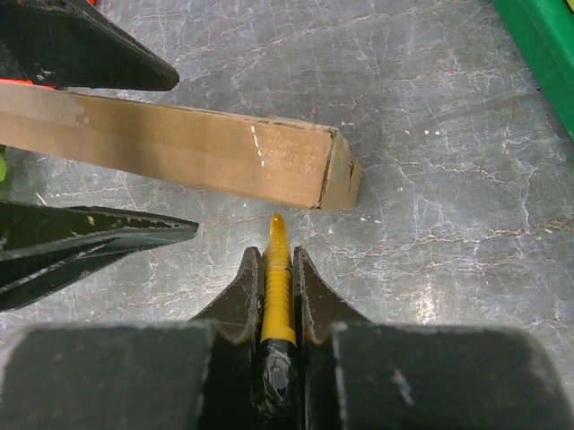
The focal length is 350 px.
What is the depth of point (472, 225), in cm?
24.0
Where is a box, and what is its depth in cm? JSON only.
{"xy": [283, 161], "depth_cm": 13.7}
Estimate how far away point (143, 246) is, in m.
0.147
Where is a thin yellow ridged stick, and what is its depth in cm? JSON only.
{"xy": [278, 318], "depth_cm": 9.3}
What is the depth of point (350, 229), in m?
0.262
